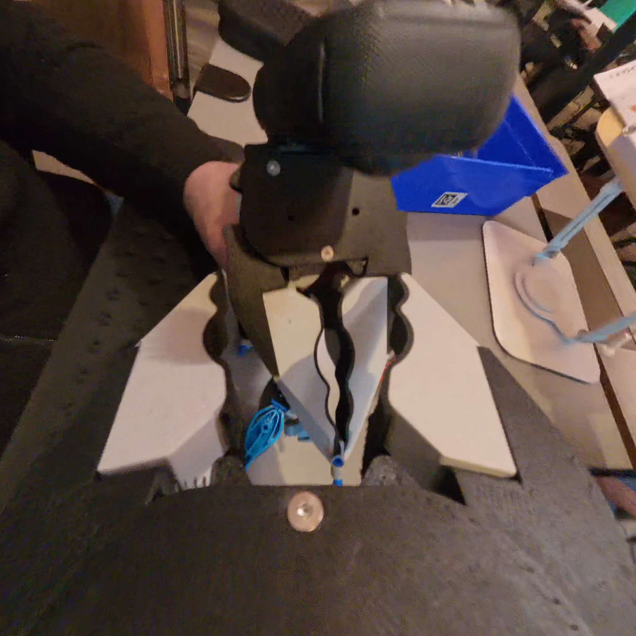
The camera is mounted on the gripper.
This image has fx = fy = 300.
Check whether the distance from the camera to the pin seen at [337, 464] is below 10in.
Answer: yes
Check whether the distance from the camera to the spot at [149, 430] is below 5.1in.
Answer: yes
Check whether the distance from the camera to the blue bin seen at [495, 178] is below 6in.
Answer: no
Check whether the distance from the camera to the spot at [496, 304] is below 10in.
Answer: no
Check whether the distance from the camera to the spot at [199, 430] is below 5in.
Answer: yes
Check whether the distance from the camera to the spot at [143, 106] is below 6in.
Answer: no
